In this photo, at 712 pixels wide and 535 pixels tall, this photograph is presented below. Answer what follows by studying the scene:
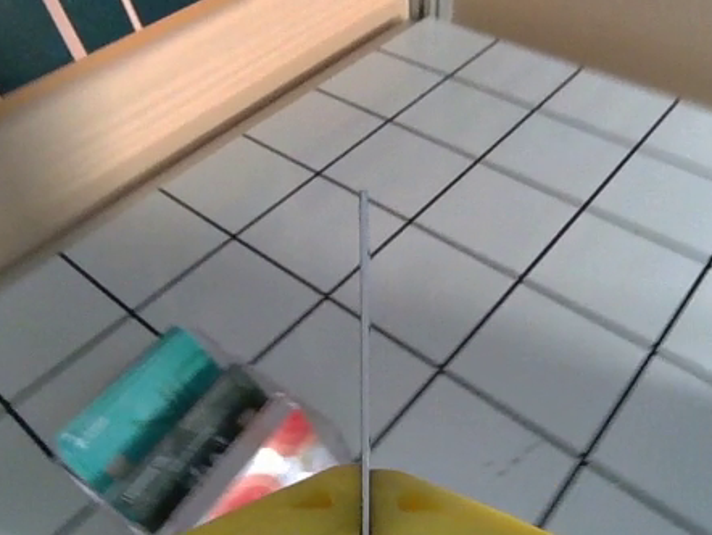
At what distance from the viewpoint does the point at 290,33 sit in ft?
2.135

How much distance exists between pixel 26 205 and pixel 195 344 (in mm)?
247

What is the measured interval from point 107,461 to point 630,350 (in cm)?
32.5

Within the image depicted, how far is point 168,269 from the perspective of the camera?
19.11 inches

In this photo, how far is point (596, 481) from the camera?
0.359 meters

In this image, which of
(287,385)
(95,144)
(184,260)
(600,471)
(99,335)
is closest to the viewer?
(600,471)

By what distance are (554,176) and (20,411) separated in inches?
17.43

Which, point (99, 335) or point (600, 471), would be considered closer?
point (600, 471)

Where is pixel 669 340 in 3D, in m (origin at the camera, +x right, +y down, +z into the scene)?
(0.207, 0.049, 0.422)

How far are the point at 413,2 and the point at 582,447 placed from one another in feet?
1.957

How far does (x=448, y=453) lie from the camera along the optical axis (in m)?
0.374

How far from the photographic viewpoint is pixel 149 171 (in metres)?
0.578

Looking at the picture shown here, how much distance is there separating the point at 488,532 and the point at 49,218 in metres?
0.533

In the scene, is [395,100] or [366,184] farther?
[395,100]

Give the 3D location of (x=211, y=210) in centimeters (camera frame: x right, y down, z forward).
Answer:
(-12.0, -4.8, 53.0)

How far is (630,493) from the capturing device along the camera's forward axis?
0.353m

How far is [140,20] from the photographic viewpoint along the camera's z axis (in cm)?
51.5

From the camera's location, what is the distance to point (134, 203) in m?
0.541

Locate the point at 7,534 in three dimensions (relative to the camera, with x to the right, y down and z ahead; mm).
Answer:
(-196, 149, 350)

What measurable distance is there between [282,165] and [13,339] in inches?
10.15

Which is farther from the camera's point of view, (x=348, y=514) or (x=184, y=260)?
(x=184, y=260)

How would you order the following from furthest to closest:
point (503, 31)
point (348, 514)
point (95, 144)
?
1. point (503, 31)
2. point (95, 144)
3. point (348, 514)

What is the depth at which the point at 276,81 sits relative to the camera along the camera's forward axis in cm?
66.3
